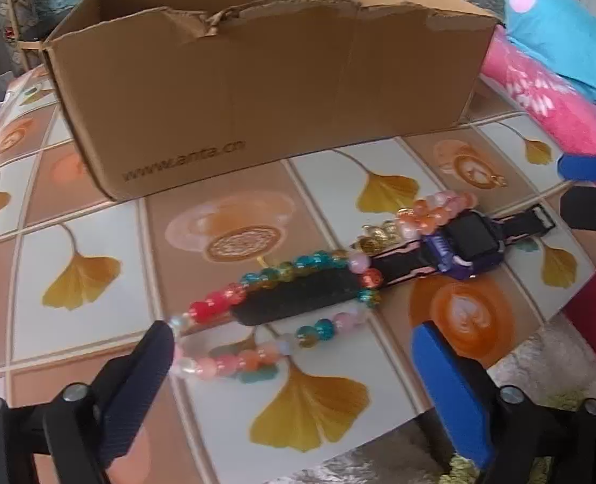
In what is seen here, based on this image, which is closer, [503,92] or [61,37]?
[61,37]

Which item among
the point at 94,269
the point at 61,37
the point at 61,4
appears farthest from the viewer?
the point at 61,4

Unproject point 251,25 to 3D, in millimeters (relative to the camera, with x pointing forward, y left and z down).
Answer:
(134, 22, -105)

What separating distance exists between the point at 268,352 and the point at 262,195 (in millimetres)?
97

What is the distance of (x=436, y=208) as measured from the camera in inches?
7.37

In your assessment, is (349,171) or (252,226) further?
(349,171)

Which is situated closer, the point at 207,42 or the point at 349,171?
the point at 207,42

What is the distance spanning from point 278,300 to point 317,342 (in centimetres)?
2.6

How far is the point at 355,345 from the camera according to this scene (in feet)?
0.479

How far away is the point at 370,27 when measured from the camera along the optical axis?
0.513ft

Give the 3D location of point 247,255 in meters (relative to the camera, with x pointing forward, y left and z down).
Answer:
(0.173, 0.026, 0.007)

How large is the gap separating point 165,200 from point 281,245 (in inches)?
3.12

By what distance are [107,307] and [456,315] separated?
18.2 centimetres

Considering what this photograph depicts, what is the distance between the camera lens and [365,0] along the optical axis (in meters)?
0.303

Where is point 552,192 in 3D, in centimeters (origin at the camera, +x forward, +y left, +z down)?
(22.8, -22.9, -4.4)

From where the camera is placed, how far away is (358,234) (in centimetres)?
18.6

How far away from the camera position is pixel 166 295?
0.510ft

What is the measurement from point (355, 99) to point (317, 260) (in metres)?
0.113

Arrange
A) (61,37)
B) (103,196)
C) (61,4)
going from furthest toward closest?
(61,4) → (103,196) → (61,37)

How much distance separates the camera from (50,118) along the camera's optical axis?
0.253m

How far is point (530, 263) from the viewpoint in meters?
0.181

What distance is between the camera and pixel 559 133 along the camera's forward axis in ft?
1.020

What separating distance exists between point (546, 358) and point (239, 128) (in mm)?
254
